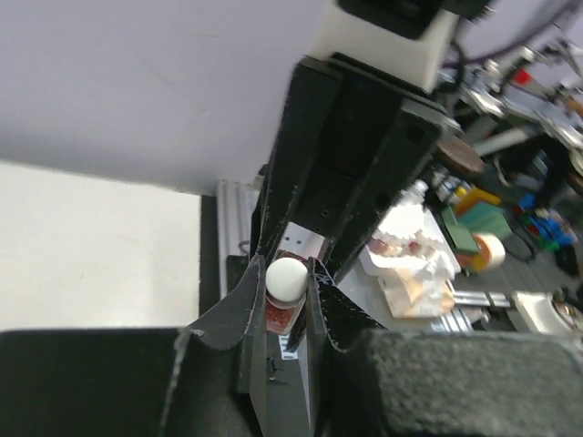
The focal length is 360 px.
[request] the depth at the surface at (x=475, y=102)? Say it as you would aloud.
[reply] Two hundred eight centimetres
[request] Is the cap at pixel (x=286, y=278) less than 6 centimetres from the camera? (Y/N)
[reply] N
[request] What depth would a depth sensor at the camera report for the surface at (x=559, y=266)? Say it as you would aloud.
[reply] Three hundred four centimetres
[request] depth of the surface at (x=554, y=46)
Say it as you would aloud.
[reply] Two hundred forty-six centimetres
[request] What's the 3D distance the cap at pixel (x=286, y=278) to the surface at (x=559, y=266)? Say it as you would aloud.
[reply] Three hundred seventy-three centimetres
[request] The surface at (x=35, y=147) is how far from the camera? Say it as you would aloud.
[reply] Sixty-seven centimetres
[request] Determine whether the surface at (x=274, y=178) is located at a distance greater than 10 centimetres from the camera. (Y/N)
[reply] Y
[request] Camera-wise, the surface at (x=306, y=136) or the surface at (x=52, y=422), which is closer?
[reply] The surface at (x=52, y=422)
